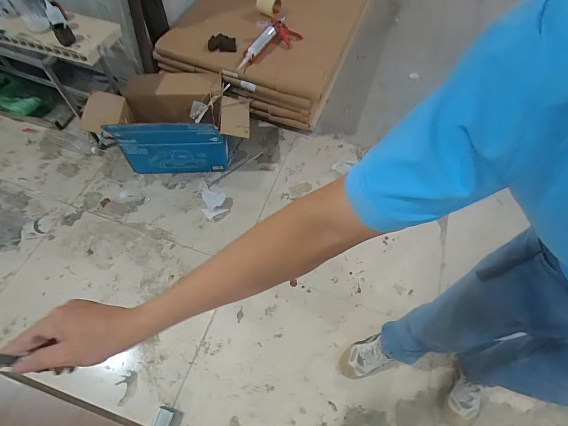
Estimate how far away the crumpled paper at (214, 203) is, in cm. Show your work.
Endpoints: (207, 186), (207, 219)
Physical span ~ 15.0 cm
Span in the image = 219 - 186 = 33 px
Focal length ~ 310 px
Depth = focal length * physical span / span in the image = 310 * 15.0 / 33 = 140.9 cm
